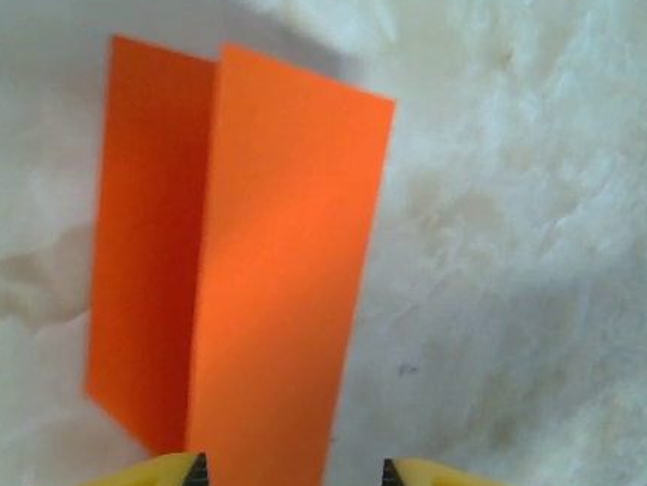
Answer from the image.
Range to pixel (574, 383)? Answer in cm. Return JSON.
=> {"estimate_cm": 41}
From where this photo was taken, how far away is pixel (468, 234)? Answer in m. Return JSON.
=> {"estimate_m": 0.29}
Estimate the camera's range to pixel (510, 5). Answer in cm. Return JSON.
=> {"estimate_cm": 28}
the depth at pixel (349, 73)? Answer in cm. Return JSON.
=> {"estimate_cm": 22}
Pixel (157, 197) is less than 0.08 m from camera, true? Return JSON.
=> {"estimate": false}
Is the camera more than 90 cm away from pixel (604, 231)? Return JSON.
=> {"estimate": false}
